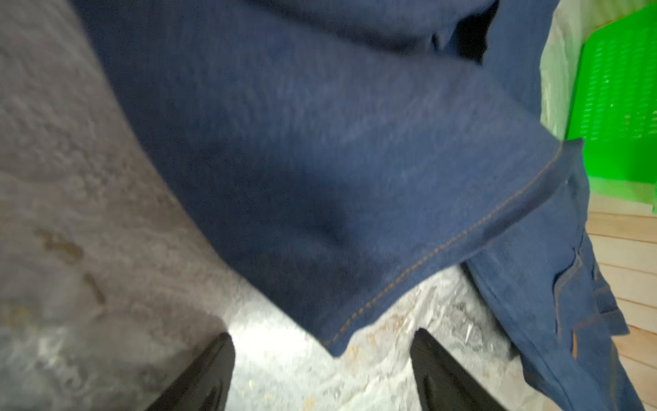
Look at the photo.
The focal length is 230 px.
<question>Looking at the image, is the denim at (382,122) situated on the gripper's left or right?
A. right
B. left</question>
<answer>A. right</answer>
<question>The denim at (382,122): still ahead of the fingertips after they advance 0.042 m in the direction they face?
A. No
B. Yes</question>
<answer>A. No</answer>
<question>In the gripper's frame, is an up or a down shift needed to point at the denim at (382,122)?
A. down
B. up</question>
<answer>B. up</answer>
